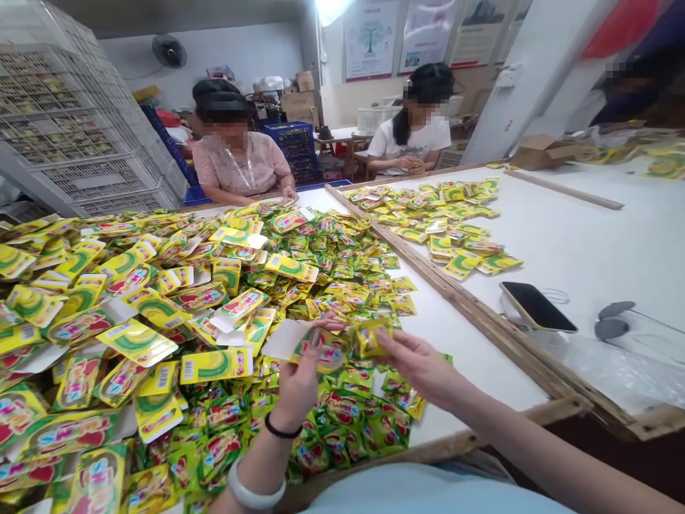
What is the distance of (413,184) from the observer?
46.72 inches

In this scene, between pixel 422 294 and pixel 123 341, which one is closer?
pixel 123 341

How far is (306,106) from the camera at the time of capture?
11.608ft

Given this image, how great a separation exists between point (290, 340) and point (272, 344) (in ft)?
0.072

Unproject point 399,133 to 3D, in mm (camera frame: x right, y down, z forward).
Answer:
(294, -878, 1248)

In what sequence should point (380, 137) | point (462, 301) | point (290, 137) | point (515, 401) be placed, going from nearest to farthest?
point (515, 401) < point (462, 301) < point (380, 137) < point (290, 137)

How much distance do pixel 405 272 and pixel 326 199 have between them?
2.110 feet

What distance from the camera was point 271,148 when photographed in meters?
1.030

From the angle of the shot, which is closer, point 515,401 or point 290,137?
point 515,401

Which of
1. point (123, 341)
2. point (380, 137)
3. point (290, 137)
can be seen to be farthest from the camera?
point (290, 137)

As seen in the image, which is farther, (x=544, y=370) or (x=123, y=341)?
(x=544, y=370)

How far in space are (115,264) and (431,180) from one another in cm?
136.0

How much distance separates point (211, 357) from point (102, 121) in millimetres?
1917

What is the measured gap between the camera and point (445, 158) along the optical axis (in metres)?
3.313

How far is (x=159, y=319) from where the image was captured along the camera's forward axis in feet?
1.208

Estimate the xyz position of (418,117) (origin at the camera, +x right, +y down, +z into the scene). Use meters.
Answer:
(0.356, -0.896, 1.139)

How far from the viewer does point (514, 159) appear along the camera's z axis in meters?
1.396

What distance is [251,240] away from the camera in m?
0.518

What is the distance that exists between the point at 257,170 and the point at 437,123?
3.235 feet

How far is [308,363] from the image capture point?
243mm

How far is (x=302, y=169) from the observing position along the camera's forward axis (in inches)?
113.41

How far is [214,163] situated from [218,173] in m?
0.063

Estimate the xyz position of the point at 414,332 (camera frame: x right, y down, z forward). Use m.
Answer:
(0.148, 0.211, 0.505)
